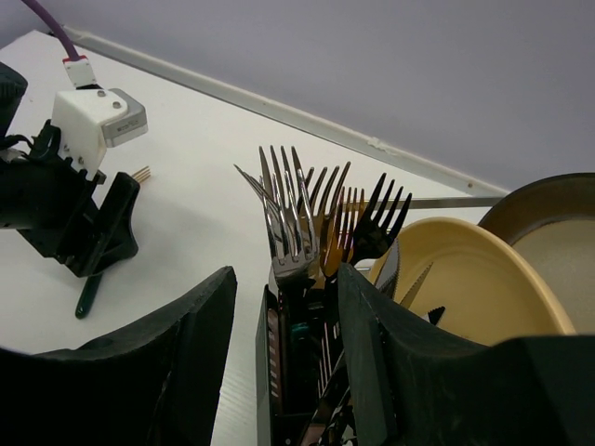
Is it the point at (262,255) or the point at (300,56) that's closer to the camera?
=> The point at (262,255), by the look of it.
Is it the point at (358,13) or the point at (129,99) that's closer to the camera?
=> The point at (129,99), by the look of it.
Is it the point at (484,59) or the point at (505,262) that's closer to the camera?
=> The point at (505,262), by the look of it.
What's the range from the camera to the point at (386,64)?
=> The point at (386,64) sits about 44.9cm away.
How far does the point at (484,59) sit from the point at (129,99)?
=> About 36.2cm apart.
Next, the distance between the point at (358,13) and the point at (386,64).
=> ~6.8cm
